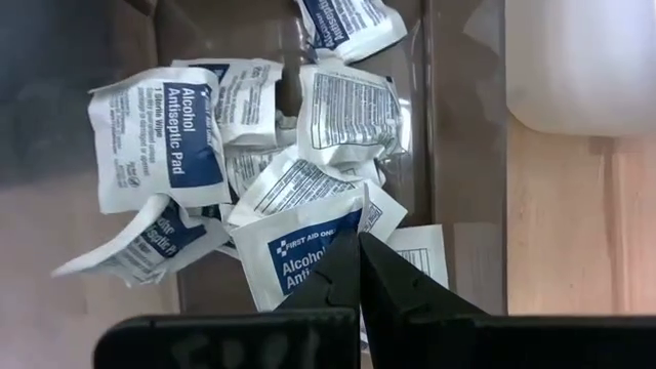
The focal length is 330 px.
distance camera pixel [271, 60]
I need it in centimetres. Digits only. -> 14.3
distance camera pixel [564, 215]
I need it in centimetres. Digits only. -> 14.7
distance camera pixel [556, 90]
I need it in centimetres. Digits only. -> 10.3
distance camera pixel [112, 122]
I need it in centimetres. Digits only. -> 11.2
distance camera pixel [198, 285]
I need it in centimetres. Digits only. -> 15.5
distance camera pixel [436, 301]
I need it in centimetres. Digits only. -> 6.3
